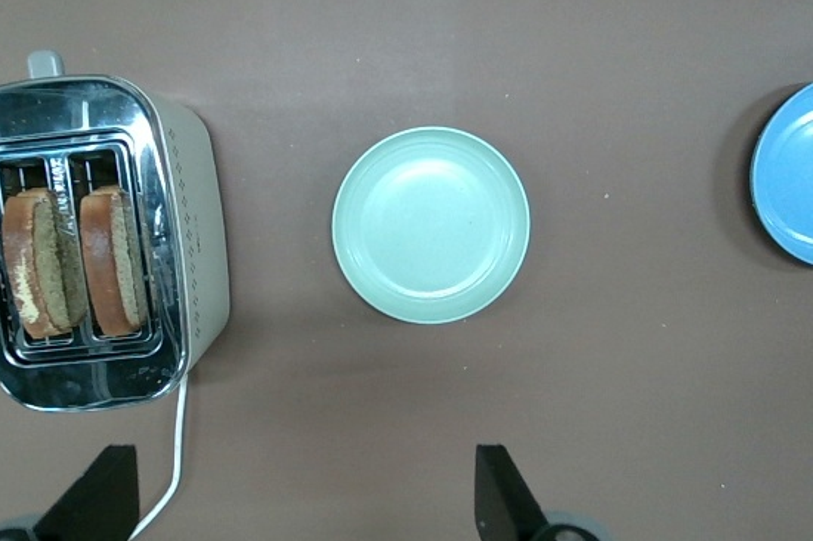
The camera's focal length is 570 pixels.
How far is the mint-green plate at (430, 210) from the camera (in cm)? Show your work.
Physical size: about 19.8 cm
Opposite edges: (333, 225), (529, 225)
Size in pixels = 529 - 333 = 196 px
Depth = focal length * physical size / size in pixels = 570 * 19.8 / 196 = 57.6 cm
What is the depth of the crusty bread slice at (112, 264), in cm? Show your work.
Physical size: about 10.3 cm
Opposite edges: (102, 188), (123, 335)
Size in pixels = sqrt((123 - 102)^2 + (335 - 188)^2) = 148 px
Depth = focal length * physical size / size in pixels = 570 * 10.3 / 148 = 39.7 cm
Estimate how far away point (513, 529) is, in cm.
11.4
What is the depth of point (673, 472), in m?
0.629
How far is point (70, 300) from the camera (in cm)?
41.3
